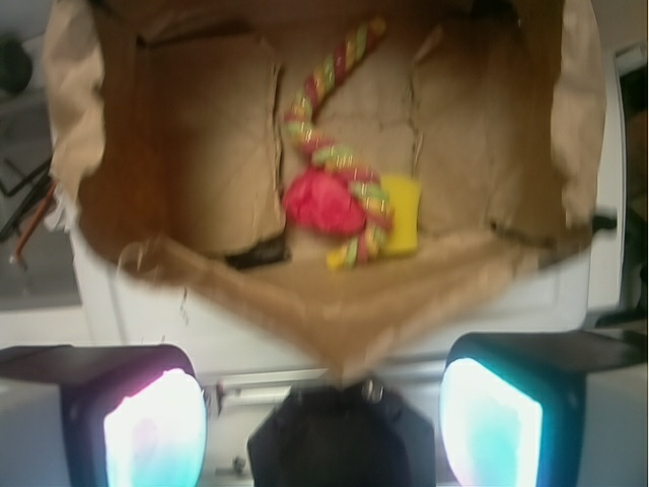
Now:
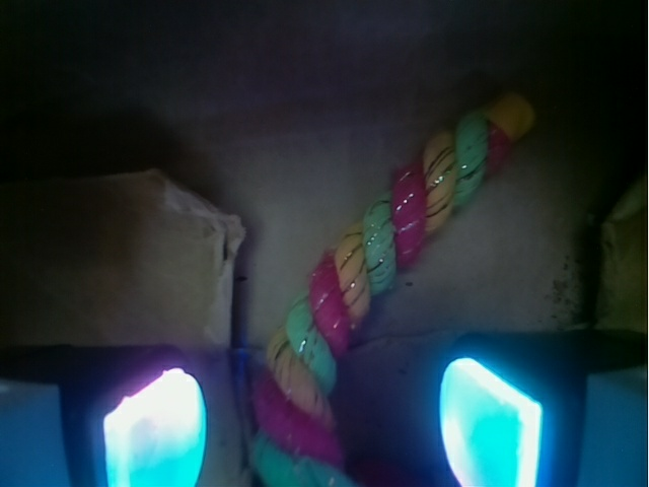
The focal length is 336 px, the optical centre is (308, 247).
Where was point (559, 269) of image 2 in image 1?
[401, 90]
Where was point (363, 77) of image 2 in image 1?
[325, 12]
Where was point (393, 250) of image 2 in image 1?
[334, 75]
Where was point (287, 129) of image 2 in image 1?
[297, 30]
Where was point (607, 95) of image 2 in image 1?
[424, 21]
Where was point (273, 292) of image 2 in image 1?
[289, 93]
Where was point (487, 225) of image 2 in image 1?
[372, 72]
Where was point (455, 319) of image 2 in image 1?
[360, 108]
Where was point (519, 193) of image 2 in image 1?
[385, 59]
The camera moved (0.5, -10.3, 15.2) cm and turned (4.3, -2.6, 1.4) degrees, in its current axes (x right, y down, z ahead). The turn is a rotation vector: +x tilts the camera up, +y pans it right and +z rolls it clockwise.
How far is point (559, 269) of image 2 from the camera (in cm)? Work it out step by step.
Same point in image 1: (401, 90)
Lens distortion: too large to triangulate
Depth by eye ≈ 9.0 cm
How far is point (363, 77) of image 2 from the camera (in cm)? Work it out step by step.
Same point in image 1: (325, 12)
Lens distortion: too large to triangulate
Depth by eye ≈ 8.3 cm
